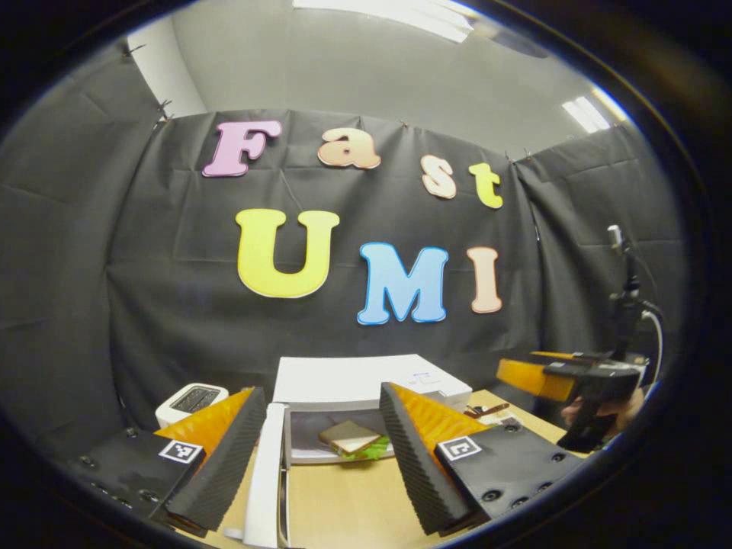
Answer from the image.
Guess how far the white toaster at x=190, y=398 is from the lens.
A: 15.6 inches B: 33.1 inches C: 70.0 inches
A
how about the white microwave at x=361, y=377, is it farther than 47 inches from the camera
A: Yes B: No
B
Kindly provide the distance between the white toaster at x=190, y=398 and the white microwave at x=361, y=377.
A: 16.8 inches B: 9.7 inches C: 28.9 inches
A
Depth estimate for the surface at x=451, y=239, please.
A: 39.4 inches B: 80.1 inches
A
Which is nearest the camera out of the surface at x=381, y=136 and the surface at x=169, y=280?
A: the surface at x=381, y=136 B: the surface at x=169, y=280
B
